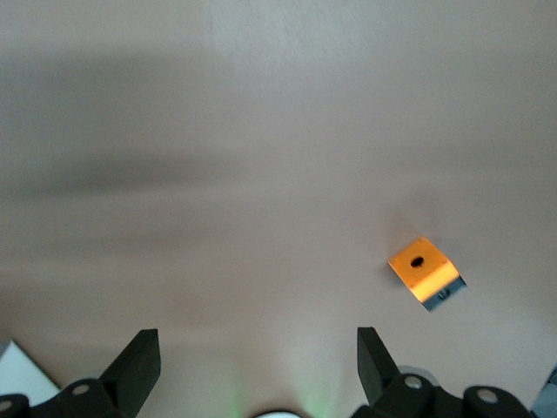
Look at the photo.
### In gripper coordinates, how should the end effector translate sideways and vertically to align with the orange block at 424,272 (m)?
0.228 meters to the right, 0.071 meters down

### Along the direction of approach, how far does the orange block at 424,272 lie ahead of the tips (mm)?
Around 328 millimeters

